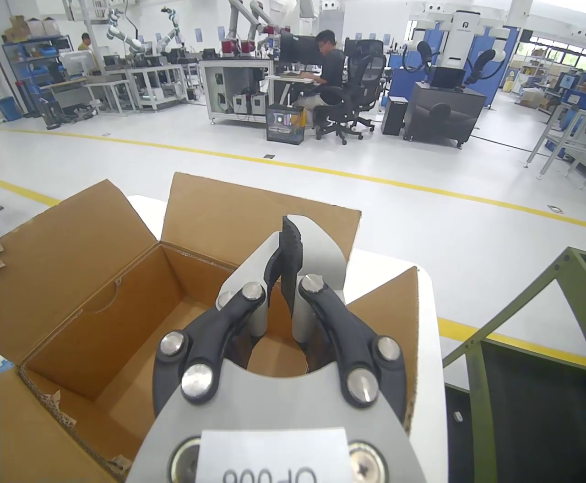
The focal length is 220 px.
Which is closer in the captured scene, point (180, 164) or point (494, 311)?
point (494, 311)

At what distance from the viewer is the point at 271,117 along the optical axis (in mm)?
2830

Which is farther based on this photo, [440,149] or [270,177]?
[440,149]

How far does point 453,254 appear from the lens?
1373 millimetres

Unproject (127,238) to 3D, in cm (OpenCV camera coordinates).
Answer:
(-23.3, 0.0, 32.9)

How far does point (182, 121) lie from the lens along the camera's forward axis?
12.269 feet

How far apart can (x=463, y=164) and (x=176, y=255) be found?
124.17 inches

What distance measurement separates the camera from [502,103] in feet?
13.66

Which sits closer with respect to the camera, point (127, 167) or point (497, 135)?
point (127, 167)

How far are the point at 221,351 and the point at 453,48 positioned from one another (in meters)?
4.06

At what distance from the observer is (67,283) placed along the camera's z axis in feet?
0.88

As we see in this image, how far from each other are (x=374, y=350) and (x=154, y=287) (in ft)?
1.34

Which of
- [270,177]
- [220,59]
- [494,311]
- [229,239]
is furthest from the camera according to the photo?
[220,59]

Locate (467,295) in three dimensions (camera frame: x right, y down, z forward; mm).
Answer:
(1029, 313, 1144)

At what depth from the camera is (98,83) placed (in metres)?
3.86

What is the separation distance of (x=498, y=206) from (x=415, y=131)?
158.6cm

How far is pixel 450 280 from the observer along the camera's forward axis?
122.4cm

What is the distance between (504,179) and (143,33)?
7340mm

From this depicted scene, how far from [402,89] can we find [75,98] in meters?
5.87

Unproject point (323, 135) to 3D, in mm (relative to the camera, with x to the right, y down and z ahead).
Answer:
(593, -1459, 3064)

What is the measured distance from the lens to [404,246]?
1428 millimetres

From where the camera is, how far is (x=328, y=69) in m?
2.53

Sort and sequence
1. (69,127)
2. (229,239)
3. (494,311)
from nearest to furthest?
(229,239) → (494,311) → (69,127)
